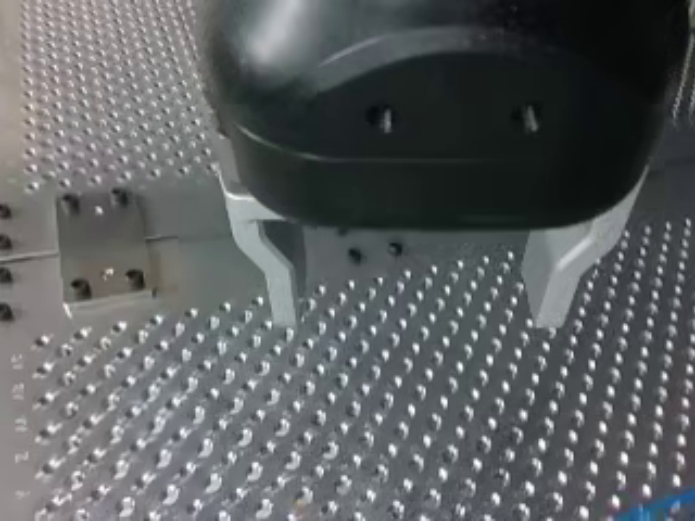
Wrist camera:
depth reading for point (x=630, y=326): 421 millimeters
nearer item, point (x=198, y=396) vs point (x=16, y=53): point (x=198, y=396)
point (x=51, y=274) camera depth: 405 millimeters
point (x=630, y=326) → point (x=163, y=64) length: 442 millimeters
